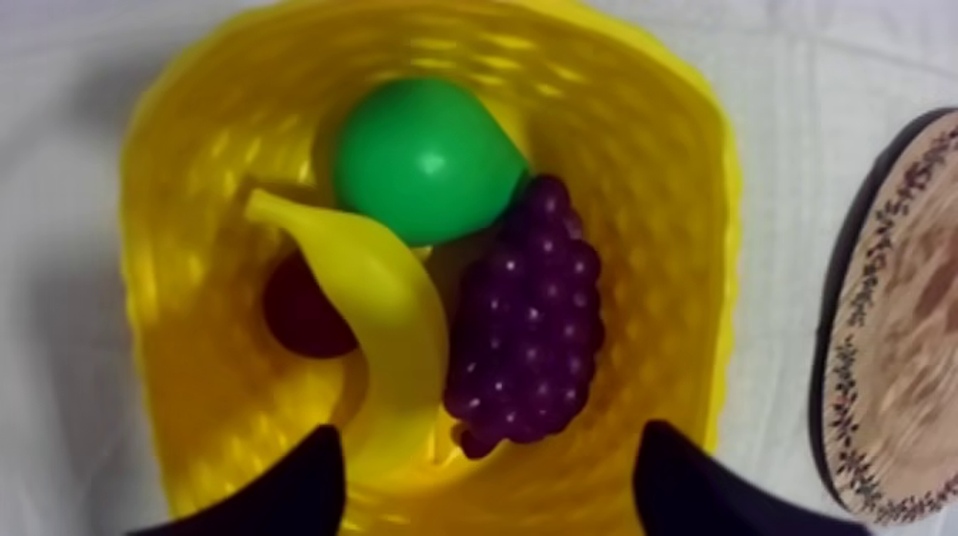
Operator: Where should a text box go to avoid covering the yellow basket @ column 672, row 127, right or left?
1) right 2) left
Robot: 2
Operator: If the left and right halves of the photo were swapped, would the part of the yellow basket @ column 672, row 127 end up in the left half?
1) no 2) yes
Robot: 2
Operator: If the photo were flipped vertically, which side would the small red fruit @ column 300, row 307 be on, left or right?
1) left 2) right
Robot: 1
